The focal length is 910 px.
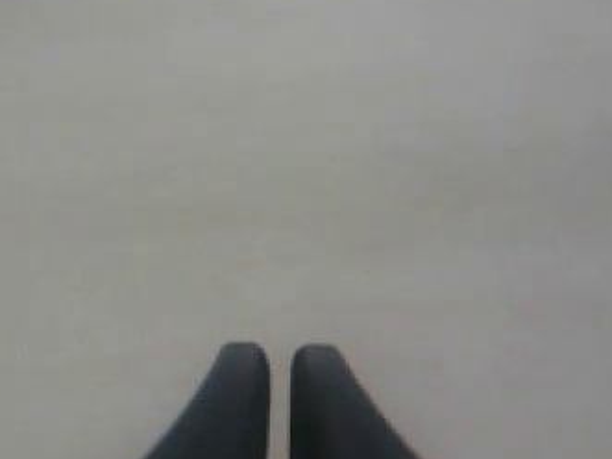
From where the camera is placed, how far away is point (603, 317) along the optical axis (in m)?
0.352

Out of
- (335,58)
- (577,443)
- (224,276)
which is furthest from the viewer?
(335,58)

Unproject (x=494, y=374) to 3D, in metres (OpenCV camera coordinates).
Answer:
(0.069, 0.053, 0.335)

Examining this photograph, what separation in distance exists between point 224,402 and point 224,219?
1.085ft

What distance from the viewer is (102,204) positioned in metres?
0.445

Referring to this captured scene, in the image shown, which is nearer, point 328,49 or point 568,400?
point 568,400

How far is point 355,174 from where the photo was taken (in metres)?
0.440

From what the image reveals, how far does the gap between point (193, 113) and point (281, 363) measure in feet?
1.336

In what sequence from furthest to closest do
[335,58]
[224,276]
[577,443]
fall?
1. [335,58]
2. [224,276]
3. [577,443]

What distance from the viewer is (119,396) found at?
349 millimetres

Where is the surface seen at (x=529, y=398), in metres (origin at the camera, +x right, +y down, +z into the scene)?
(0.079, 0.059, 0.325)

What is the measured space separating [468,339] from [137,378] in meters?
0.128

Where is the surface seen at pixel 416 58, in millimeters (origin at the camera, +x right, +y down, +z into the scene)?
(64, -98, 521)

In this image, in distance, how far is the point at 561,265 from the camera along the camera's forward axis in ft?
1.233

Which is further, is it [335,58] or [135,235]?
[335,58]

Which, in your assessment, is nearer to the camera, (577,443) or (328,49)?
(577,443)

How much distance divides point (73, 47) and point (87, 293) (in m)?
0.242

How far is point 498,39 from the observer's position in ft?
1.723

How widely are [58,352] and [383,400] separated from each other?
0.135 m

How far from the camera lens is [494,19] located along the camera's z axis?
545mm

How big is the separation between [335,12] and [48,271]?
0.267 m

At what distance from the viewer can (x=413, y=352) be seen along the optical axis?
1.142 ft

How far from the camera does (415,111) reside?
477mm
